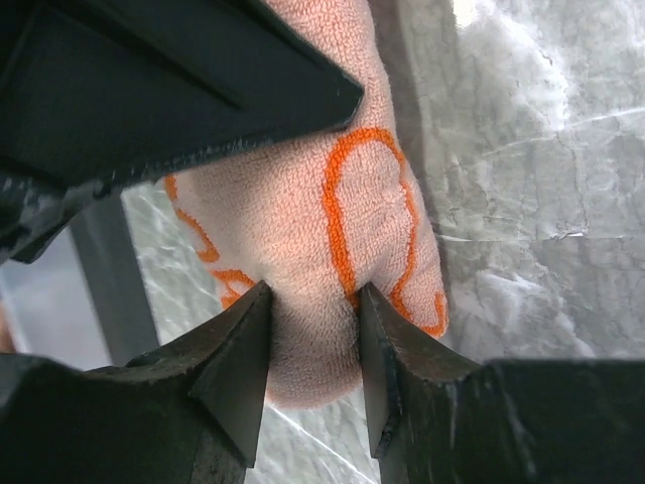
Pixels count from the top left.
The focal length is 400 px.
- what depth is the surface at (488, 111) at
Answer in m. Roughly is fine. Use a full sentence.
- In this image, the depth of the surface at (488, 111) is roughly 0.14 m.
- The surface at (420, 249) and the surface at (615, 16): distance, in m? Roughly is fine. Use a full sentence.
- The real-world distance between the surface at (420, 249) and the surface at (615, 16) is approximately 0.09 m.
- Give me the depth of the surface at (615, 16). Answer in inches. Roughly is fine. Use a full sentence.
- The surface at (615, 16) appears at a camera distance of 4 in.
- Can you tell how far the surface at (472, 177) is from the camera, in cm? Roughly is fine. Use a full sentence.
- Looking through the camera, the surface at (472, 177) is about 14 cm away.
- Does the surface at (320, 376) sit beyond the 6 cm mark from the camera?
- yes
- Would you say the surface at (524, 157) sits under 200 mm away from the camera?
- yes
